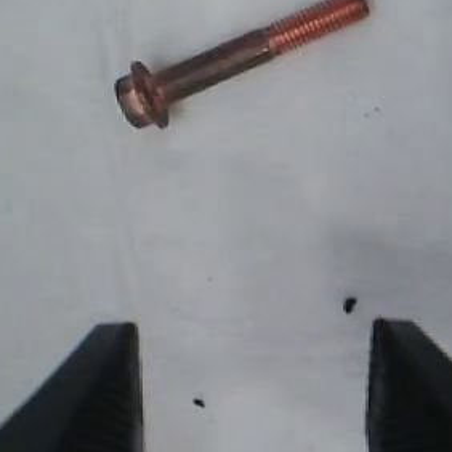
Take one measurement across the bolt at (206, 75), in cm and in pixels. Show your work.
True size ≈ 7.3 cm
Edge pixels: (120, 105), (353, 25)
Apparent size = √((353 − 120)² + (105 − 25)²) = 246 px
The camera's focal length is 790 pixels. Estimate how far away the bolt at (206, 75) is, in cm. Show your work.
Distance = focal length × true size / apparent size = 790 × 7.3 / 246 = 23.4 cm
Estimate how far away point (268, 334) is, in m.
0.23
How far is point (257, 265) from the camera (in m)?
0.23
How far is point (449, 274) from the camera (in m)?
0.22
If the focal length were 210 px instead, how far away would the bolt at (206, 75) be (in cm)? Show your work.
Distance = focal length × true size / apparent size = 210 × 7.3 / 246 = 6.2 cm
